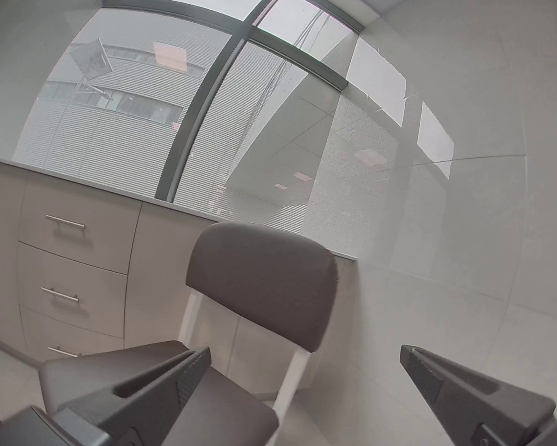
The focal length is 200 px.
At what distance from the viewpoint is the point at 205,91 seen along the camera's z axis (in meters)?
0.957

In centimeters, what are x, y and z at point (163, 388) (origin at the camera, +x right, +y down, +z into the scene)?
(-4.1, 5.3, 4.8)

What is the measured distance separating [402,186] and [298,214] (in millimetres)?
684

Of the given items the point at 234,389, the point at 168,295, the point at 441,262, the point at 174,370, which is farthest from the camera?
the point at 168,295

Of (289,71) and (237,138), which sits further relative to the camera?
(289,71)

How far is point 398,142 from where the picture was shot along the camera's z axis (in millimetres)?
741

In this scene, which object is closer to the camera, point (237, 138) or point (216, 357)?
point (216, 357)

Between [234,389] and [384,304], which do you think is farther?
[384,304]

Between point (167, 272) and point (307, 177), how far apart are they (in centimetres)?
99.8

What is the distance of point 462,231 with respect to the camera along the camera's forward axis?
1.399 ft

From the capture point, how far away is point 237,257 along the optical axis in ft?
1.441

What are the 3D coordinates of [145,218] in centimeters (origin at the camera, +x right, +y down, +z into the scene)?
(-38.4, -2.2, 52.7)

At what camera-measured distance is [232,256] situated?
0.447 meters

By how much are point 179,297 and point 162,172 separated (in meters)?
0.644

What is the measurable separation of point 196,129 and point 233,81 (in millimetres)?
369

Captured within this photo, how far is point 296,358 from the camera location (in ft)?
1.118

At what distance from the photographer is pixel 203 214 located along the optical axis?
0.580 metres

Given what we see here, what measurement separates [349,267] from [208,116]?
105.1 centimetres

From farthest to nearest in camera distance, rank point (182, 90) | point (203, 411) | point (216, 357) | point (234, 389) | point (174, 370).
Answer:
point (182, 90) > point (216, 357) > point (234, 389) > point (203, 411) > point (174, 370)

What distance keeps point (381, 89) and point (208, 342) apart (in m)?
1.461

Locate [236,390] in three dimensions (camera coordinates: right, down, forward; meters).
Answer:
(-0.102, 0.358, 0.341)

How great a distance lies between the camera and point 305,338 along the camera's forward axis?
31.9 centimetres

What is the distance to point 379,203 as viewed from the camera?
75.5 cm
